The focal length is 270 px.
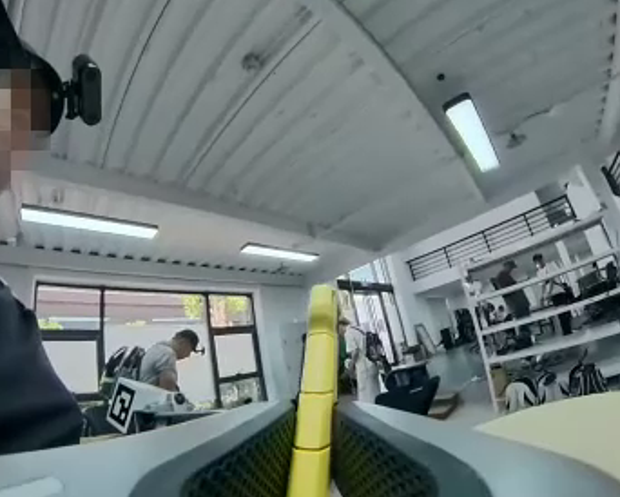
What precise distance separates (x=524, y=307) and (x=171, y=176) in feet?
15.35

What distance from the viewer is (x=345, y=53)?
1.51m

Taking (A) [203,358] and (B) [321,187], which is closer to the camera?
(B) [321,187]

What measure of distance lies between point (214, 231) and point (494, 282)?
3.67 m

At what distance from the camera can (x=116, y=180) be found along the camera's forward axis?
1.99 metres

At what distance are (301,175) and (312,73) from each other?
3.596 feet

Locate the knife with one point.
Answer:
(316, 358)

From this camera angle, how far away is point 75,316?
295.1 centimetres

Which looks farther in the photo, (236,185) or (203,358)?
(203,358)

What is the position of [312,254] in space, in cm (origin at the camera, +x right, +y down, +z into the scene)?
(3.7, 8.5, 375.5)

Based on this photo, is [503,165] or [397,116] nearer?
[397,116]

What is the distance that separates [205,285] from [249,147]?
295.9 cm

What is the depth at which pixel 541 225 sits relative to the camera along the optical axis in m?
7.12

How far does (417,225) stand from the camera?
4.26 meters

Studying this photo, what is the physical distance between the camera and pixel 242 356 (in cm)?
452.7

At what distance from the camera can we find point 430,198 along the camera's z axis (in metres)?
3.56

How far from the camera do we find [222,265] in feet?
14.70

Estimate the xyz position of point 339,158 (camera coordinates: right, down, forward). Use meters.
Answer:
(0.277, -0.844, 2.496)
